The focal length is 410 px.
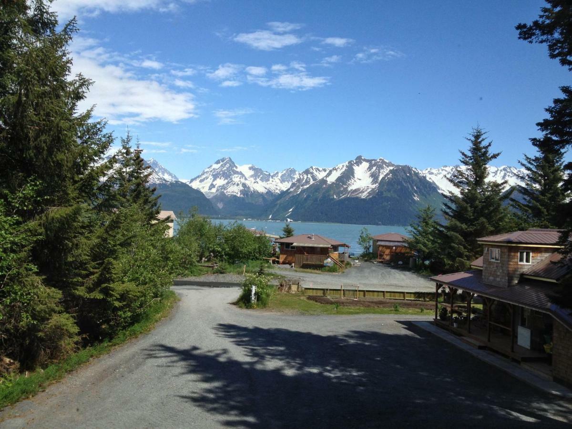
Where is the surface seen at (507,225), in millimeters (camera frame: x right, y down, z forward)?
(21185, 1072, 39344)

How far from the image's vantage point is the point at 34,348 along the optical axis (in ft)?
43.1

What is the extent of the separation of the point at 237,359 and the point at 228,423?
5.40m

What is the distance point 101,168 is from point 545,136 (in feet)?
46.9

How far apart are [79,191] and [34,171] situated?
76.0 inches

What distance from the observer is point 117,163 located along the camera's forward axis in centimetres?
1551

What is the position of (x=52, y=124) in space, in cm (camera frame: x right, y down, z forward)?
(-682, -262, 1200)

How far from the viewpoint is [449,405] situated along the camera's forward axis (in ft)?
35.6

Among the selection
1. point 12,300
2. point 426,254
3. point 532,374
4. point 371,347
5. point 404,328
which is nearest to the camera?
point 12,300

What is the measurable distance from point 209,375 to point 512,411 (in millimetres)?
8540

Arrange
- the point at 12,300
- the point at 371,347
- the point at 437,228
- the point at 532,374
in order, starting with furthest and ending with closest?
the point at 437,228 > the point at 371,347 > the point at 532,374 > the point at 12,300

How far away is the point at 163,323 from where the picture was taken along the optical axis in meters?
20.9

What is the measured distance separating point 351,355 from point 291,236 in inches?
1688

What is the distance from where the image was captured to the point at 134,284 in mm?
17531

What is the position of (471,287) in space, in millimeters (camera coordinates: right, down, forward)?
(8304, 3281, 18438)

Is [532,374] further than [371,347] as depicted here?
No

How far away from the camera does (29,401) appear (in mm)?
10727

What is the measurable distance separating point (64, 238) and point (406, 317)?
19.8 meters

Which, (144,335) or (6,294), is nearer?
(6,294)

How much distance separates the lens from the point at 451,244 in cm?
3919

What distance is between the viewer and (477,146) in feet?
136

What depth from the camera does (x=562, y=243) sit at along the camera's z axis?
11.2 metres

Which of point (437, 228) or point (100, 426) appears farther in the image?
point (437, 228)
